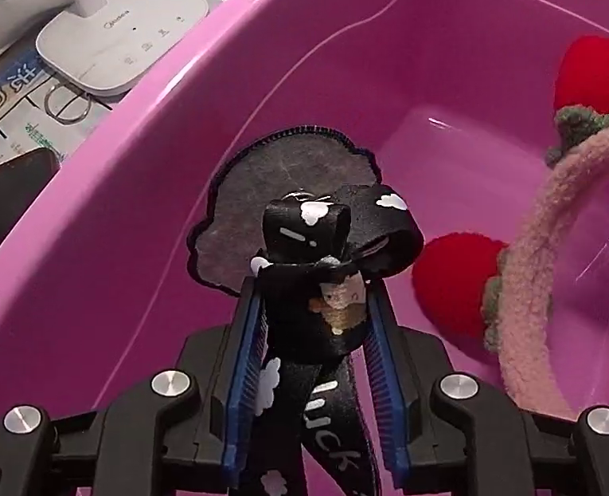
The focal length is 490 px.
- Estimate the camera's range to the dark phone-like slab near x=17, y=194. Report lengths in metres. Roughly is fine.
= 0.32
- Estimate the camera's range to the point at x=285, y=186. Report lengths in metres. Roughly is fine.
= 0.13
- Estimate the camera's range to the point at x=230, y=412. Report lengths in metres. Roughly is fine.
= 0.08
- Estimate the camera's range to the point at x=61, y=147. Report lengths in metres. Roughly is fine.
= 0.34
